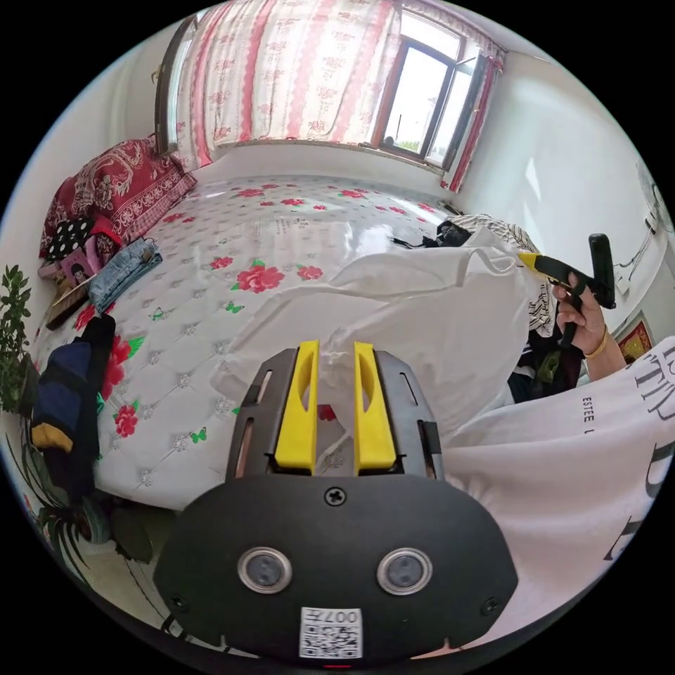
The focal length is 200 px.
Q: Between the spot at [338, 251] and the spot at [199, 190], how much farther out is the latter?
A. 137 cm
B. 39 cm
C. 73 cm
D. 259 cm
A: B. 39 cm
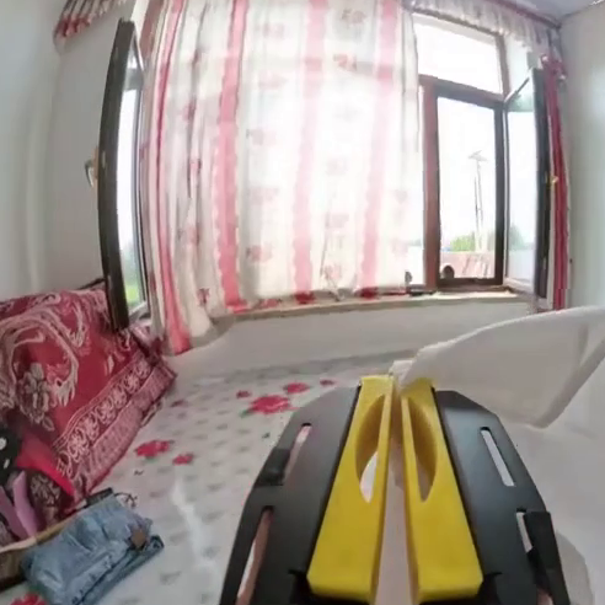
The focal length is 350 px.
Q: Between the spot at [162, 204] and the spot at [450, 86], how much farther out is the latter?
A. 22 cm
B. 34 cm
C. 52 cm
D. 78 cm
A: B. 34 cm
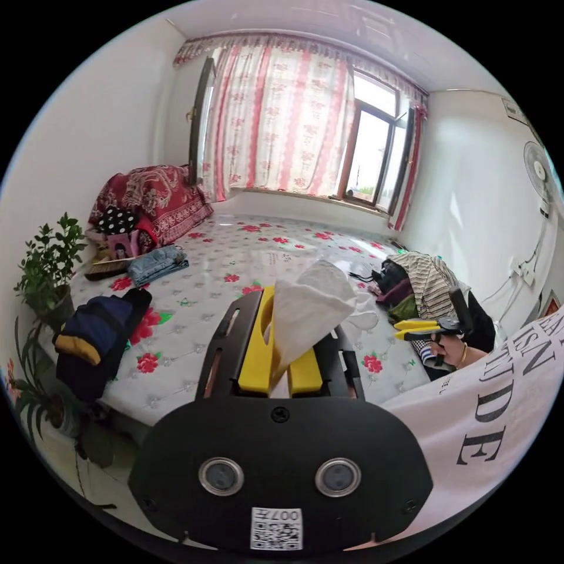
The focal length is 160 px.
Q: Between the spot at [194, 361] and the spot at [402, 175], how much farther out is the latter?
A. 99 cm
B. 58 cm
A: A. 99 cm
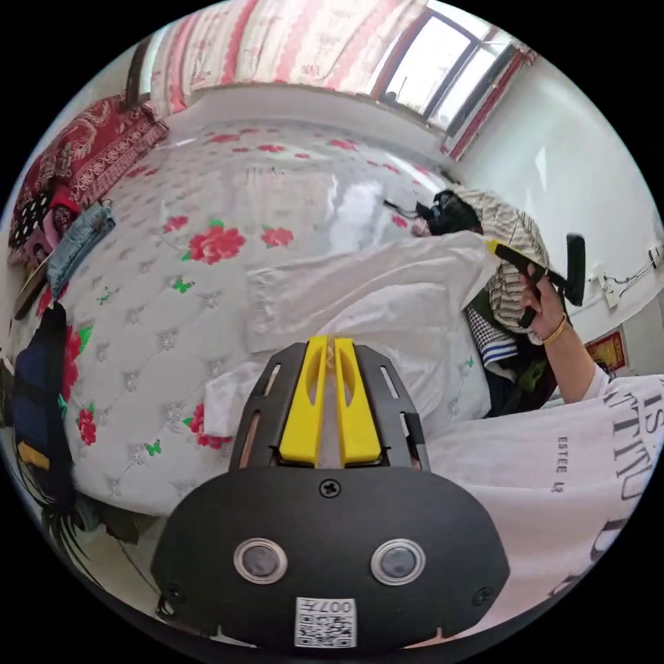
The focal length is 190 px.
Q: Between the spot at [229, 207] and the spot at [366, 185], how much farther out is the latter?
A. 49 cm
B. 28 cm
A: B. 28 cm
